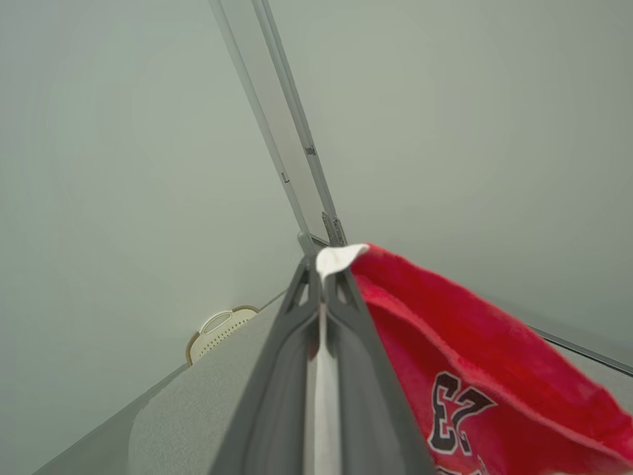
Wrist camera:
Prompt: Is it the spot at 357,158 or the spot at 615,34 that's closer to the camera?
Response: the spot at 615,34

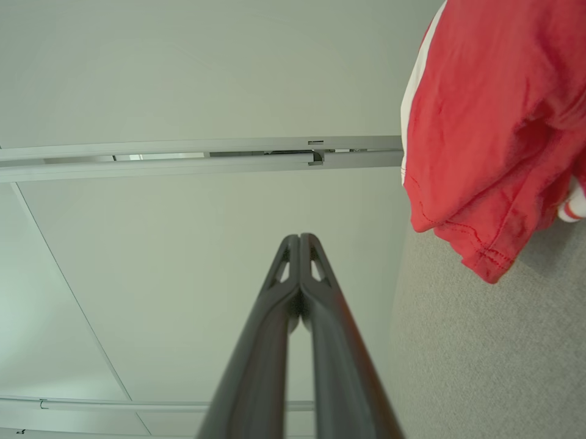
Prompt: Is it the garment seen at 528,116 or the spot at 574,325 that's closer to the camera?
Response: the garment seen at 528,116

